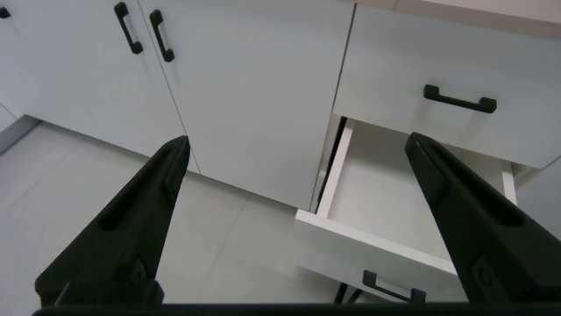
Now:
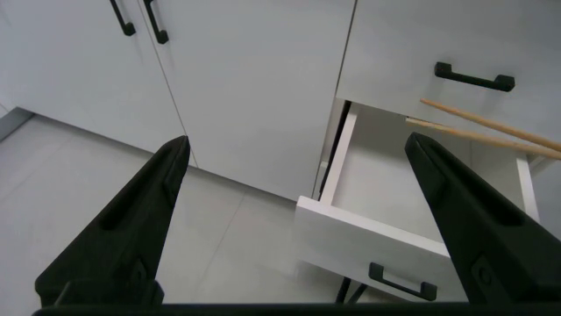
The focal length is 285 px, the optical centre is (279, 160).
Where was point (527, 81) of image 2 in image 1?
[509, 102]
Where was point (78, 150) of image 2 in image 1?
[83, 156]
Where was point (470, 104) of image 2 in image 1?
[457, 122]
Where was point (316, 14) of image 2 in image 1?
[314, 40]
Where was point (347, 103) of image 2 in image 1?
[343, 118]
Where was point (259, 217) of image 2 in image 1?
[260, 221]
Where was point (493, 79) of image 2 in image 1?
[476, 101]
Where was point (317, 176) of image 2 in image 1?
[316, 185]
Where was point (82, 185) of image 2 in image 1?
[88, 190]
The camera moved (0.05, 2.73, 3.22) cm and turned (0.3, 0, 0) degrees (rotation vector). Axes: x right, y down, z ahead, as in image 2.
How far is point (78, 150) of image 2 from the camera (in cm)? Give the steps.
Match in image 1: (83, 156)
Lens distortion: small
Without the rotation = (83, 156) rotated by (-0.3, 0, 0) degrees = (83, 157)
Disparity in y = 157 − 150 = 7 px, too small to triangulate
Estimated depth ≈ 110.6 cm
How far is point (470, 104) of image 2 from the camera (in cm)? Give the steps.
Match in image 1: (457, 122)
Lens distortion: small
Without the rotation = (457, 122) rotated by (-0.3, 0, 0) degrees = (457, 124)
Disparity in y = 124 − 104 = 20 px
Pixels from centre = 124 − 160 = -36 px
Depth = (focal length × move down − pixels from centre × move ahead) / disparity = (285 × 2.73 − (-36) × 3.22) / 20 = (778.05 − (-115.92)) / 20 = 893.97 / 20 = 44.7 cm
